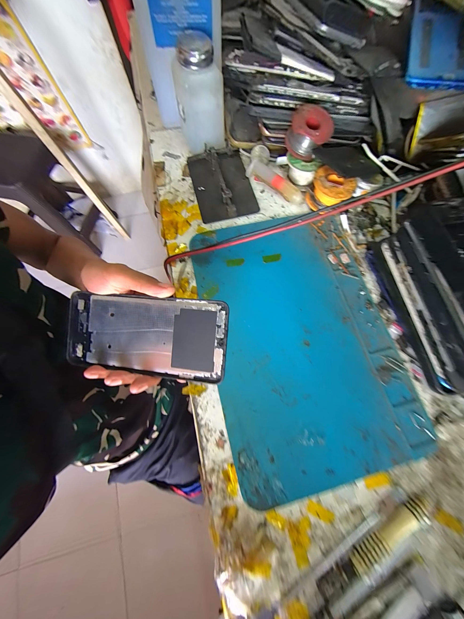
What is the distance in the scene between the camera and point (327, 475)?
191 mm

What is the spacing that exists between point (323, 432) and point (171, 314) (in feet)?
0.615

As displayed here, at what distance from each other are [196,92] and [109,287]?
251mm

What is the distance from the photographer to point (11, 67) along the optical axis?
2.798ft

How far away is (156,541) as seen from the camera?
84.7 centimetres

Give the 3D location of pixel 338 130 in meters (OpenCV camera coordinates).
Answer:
(0.142, -0.238, 0.274)

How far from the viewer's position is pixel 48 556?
84.2cm

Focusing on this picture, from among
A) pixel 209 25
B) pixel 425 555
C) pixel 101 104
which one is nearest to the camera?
pixel 425 555

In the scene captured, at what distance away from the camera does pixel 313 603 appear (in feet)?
0.543

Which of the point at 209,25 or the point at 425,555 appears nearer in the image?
the point at 425,555

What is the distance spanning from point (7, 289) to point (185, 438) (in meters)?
0.452

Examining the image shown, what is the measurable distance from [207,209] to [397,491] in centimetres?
36.7

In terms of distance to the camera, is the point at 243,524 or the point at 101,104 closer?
the point at 243,524

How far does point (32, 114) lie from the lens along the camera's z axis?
688mm

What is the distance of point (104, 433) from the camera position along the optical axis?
1.077 feet

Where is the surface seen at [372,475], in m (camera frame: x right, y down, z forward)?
(0.133, 0.156, 0.193)

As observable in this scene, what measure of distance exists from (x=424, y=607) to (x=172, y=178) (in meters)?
0.504

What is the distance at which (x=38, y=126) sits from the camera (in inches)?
28.44

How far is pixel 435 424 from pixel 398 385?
0.049m

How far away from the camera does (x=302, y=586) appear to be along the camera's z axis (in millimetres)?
169

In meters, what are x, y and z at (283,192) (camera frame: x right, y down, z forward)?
(0.070, -0.159, 0.280)

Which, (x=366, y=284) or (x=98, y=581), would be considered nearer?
(x=366, y=284)

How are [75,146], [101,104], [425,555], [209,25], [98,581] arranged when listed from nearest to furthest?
[425,555] < [209,25] < [98,581] < [101,104] < [75,146]
